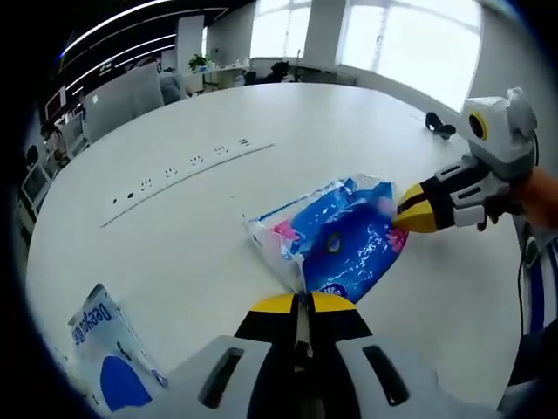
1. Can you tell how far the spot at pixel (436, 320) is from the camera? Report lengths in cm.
Roughly 11.6 centimetres.
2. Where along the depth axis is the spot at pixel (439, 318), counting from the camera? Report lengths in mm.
Depth: 118 millimetres.
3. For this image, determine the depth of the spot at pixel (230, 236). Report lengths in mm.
Looks like 161 millimetres.
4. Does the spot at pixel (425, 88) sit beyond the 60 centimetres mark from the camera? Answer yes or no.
yes
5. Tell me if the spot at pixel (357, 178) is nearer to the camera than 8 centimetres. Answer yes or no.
no
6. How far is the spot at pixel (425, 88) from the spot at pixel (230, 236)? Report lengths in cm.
approx 230.0 centimetres
